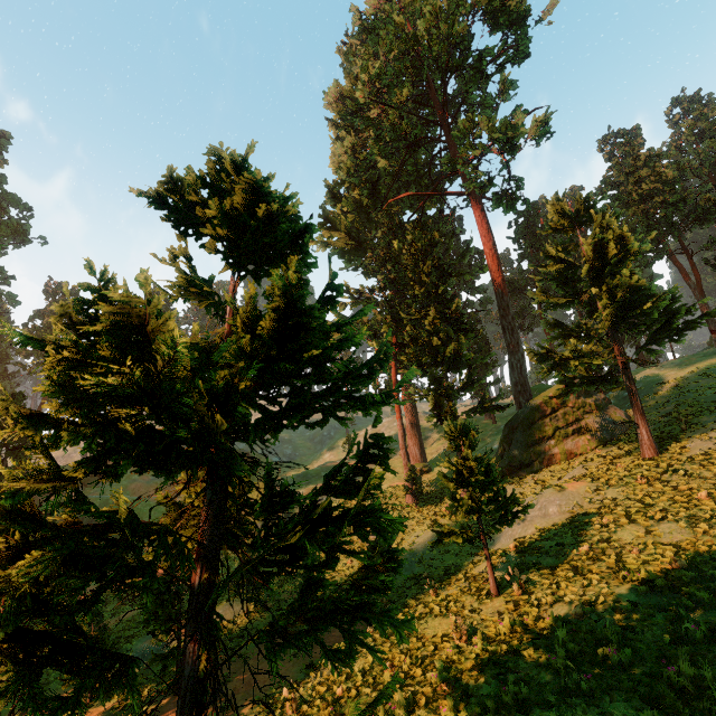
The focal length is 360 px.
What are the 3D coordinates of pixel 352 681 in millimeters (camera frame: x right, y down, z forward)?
(-160, 10291, 11375)

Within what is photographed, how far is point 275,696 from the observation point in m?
12.8

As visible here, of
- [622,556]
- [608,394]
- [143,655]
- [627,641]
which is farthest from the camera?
[608,394]

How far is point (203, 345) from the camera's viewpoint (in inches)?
246

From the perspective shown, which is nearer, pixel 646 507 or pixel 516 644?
pixel 516 644

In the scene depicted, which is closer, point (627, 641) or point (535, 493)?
point (627, 641)

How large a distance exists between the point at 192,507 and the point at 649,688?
8.75 m

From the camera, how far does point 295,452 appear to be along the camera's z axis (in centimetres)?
7094

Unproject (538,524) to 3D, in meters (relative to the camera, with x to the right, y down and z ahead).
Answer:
(8.78, 8.07, 17.39)

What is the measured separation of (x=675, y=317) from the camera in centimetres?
1977

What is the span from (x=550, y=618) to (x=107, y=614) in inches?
1060

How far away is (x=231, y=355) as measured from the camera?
3.97 metres

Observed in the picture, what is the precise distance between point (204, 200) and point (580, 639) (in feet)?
39.1

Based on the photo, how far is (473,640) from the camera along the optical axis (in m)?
10.3

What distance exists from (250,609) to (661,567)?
761 inches

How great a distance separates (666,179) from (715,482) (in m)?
38.3

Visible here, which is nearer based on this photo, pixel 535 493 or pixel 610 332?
pixel 535 493

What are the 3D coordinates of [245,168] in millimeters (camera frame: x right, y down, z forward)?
(-1758, -2965, 5598)

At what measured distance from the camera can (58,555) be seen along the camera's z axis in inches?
116

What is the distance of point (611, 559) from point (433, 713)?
7377mm

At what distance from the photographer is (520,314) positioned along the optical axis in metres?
55.9

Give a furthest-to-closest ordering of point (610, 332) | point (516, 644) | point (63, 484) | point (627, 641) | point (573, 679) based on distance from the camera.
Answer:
point (610, 332), point (516, 644), point (627, 641), point (573, 679), point (63, 484)

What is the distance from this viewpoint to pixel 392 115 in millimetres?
37969
